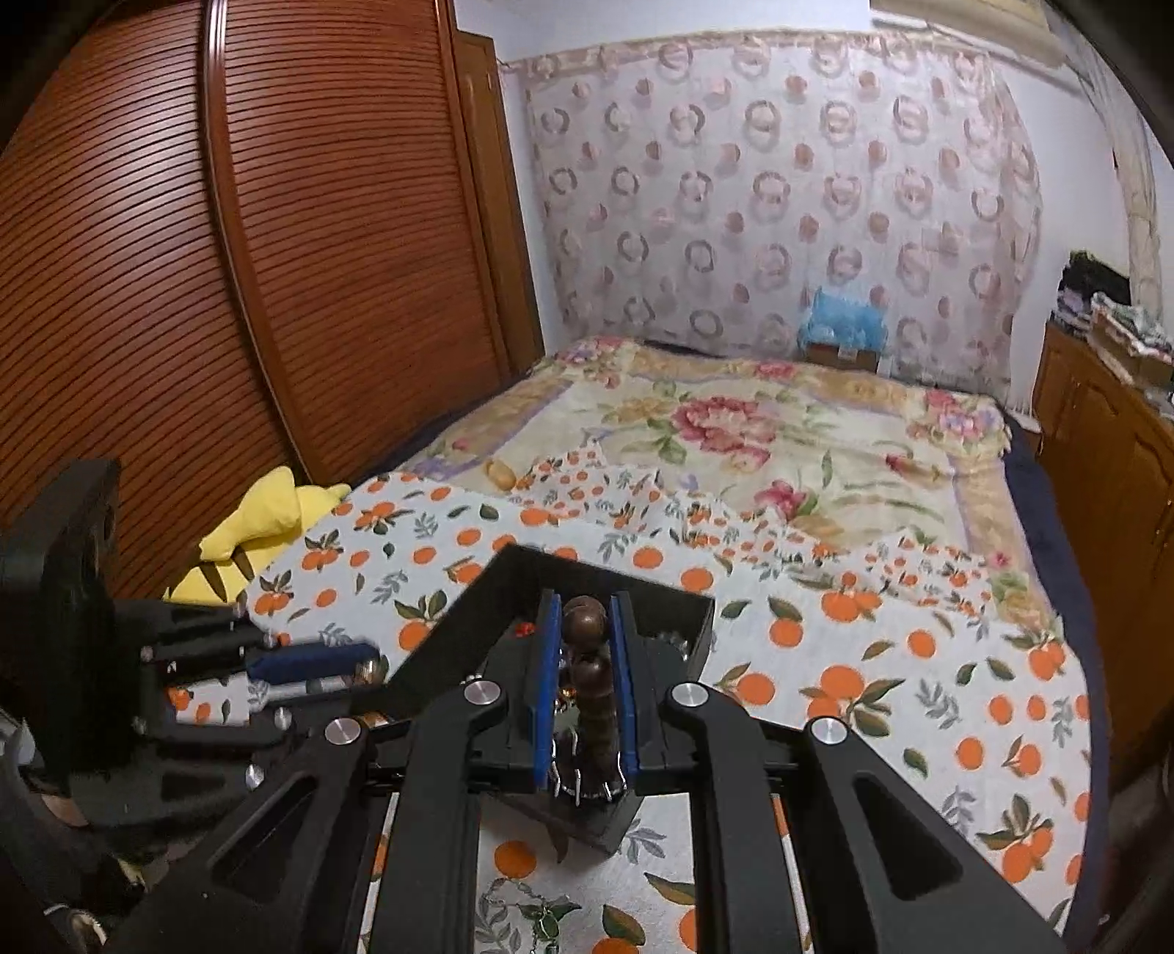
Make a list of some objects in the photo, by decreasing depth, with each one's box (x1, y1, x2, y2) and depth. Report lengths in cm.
- blue plastic bag: [798, 288, 887, 353], 155.0 cm
- cardboard box: [803, 343, 880, 374], 152.2 cm
- floral blanket: [406, 338, 1051, 627], 83.9 cm
- yellow plush toy: [164, 467, 350, 605], 57.6 cm
- black storage box: [351, 545, 715, 853], 27.2 cm

